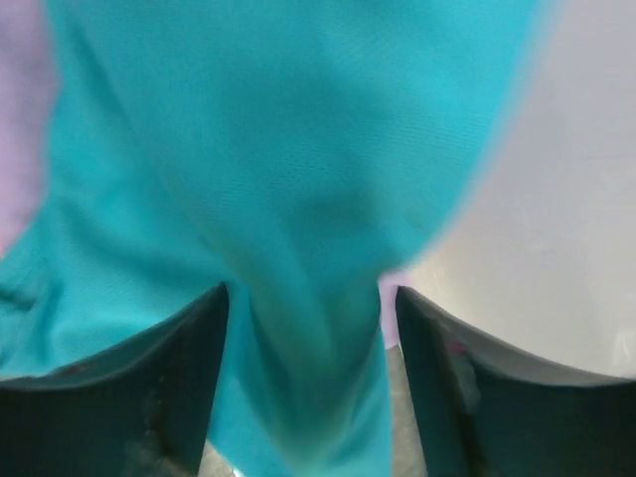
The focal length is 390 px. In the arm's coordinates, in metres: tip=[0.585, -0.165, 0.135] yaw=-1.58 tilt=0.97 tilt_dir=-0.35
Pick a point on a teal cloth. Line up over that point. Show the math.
Teal cloth: pixel (276, 149)
Spot straight below the gripper: (307, 292)
Error right in the image ≈ -0.014 m
Error up in the image ≈ 0.054 m
Image right, in the arm's axes = (cos(yaw), sin(yaw)) = (cos(-1.58), sin(-1.58)) = (-0.009, -1.000)
Image up, in the arm's axes = (-sin(yaw), cos(yaw)) = (1.000, -0.009)
Move = error right × image right + error up × image up = -0.014 × (-0.009, -1.000) + 0.054 × (1.000, -0.009) = (0.054, 0.014) m
Goal = tip + move = (0.585, -0.165) + (0.054, 0.014) = (0.639, -0.151) m
Length of the move = √(0.054² + 0.014²) = 0.056 m
Lined up before the move (within 0.02 m)? 0.056 ≥ 0.02, so no
